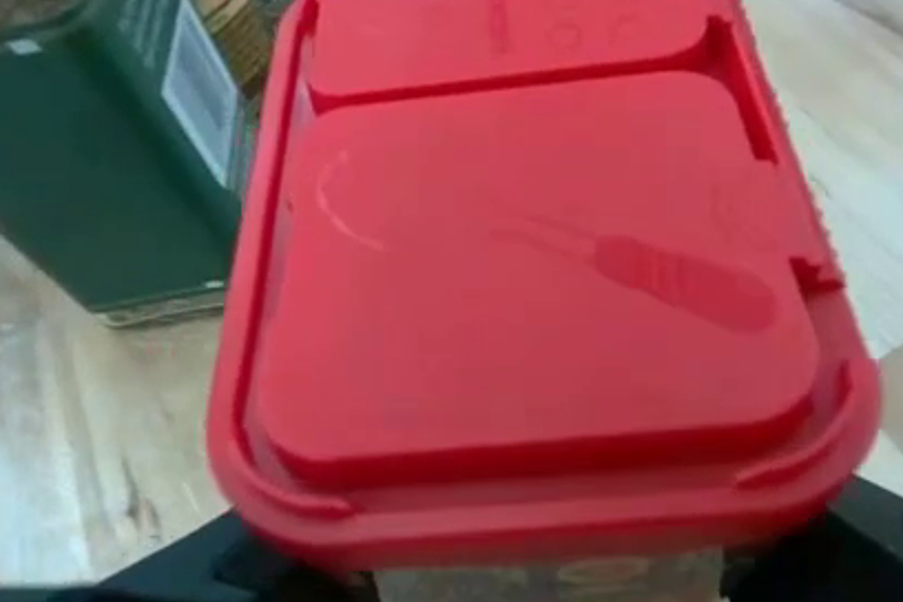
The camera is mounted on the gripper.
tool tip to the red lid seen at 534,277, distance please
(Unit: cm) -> 5.7 centimeters.
